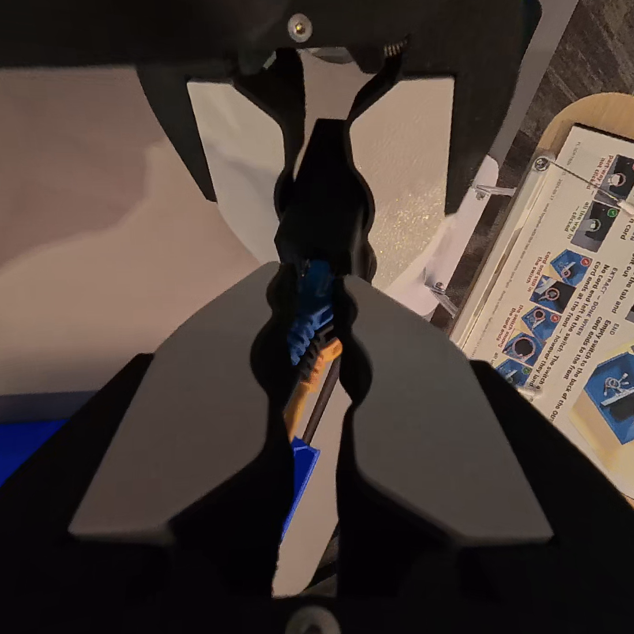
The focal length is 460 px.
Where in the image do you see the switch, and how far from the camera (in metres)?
(322, 205), 0.142 metres

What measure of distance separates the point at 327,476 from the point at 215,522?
26.86 inches

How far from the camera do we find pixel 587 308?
1.397 ft

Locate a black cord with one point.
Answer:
(320, 409)

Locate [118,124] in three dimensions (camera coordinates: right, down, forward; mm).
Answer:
(-134, -131, 316)

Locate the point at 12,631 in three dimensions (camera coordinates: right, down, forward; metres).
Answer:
(-0.034, 0.035, 0.052)

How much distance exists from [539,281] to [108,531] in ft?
1.47

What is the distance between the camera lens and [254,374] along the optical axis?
89mm

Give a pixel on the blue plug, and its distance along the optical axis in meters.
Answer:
(314,300), 0.136 meters

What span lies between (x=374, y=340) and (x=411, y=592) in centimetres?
5.1

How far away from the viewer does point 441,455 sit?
2.89 inches

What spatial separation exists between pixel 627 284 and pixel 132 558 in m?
0.47

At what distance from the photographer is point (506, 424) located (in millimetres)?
79

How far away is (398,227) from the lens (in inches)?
5.64

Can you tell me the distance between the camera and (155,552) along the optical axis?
0.06 metres

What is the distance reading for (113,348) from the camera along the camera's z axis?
0.39 m

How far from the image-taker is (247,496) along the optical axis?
0.07 metres
